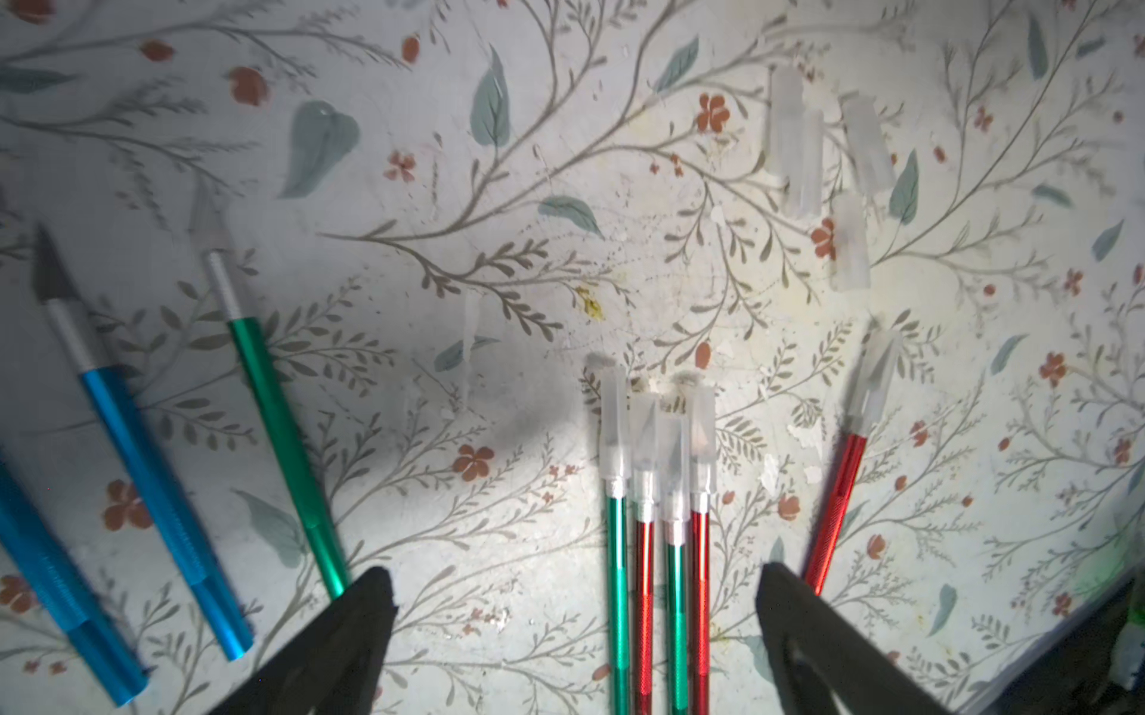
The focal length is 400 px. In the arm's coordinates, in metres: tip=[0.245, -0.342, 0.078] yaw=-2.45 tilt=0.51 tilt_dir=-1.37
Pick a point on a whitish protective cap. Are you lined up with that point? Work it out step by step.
Whitish protective cap: at (614, 378)
Where the gripper would land: (530, 492)
Error right in the picture ~ 0.032 m
Error up in the picture ~ 0.041 m
Picture right, in the arm's axes = (cos(yaw), sin(yaw)) = (cos(-2.45), sin(-2.45)) = (-0.770, -0.638)
Picture up, in the arm's axes = (-sin(yaw), cos(yaw)) = (0.638, -0.770)
Move = error right * picture right + error up * picture up = 0.032 * (-0.770, -0.638) + 0.041 * (0.638, -0.770) = (0.002, -0.052) m
Goal = tip + move = (0.245, -0.342) + (0.002, -0.052) = (0.247, -0.394) m
Length of the move = sqrt(0.002**2 + (-0.052)**2) = 0.052 m
Lined up (within 0.02 m)? 0.052 >= 0.02, so no
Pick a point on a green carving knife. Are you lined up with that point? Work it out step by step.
Green carving knife: at (209, 232)
Where the gripper would land: (530, 492)
Error right in the picture ~ -0.102 m
Error up in the picture ~ 0.087 m
Picture right, in the arm's axes = (cos(yaw), sin(yaw)) = (cos(-2.45), sin(-2.45)) = (-0.770, -0.638)
Picture up, in the arm's axes = (-sin(yaw), cos(yaw)) = (0.638, -0.770)
Move = error right * picture right + error up * picture up = -0.102 * (-0.770, -0.638) + 0.087 * (0.638, -0.770) = (0.134, -0.002) m
Goal = tip + move = (0.245, -0.342) + (0.134, -0.002) = (0.379, -0.344) m
Length of the move = sqrt(0.134**2 + (-0.002)**2) = 0.134 m
Lined up (within 0.02 m)? 0.134 >= 0.02, so no
